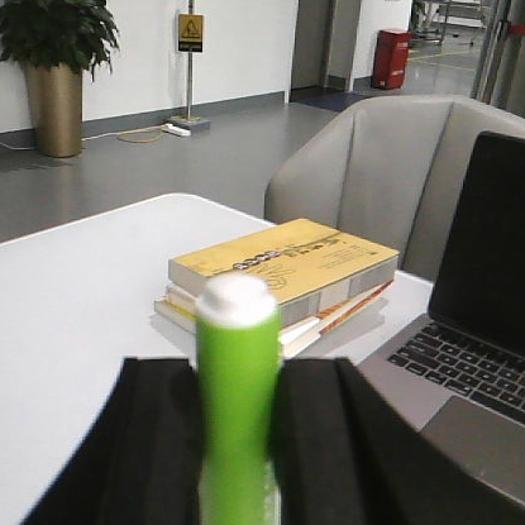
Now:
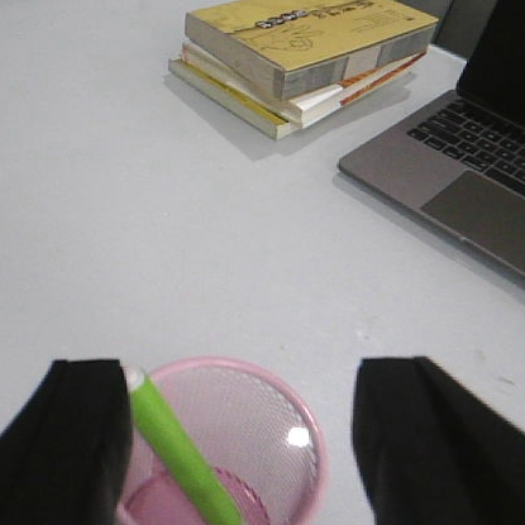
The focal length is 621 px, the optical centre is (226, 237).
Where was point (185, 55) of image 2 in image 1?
[169, 296]
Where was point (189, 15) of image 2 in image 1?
[171, 261]
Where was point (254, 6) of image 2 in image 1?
[231, 250]
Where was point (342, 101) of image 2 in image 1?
[320, 332]
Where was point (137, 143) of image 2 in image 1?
hidden
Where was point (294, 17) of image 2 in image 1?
[267, 257]
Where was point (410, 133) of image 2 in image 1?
[390, 359]
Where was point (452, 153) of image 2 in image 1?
[434, 378]
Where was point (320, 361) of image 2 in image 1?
out of view
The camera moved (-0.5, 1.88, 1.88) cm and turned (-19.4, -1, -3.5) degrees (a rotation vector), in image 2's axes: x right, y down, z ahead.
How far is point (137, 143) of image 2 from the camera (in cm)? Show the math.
Same point in image 1: hidden, so can't triangulate
Depth by eye ≈ 55.0 cm
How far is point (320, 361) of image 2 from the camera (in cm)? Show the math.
Same point in image 1: out of view, so can't triangulate
Depth by eye ≈ 40.1 cm
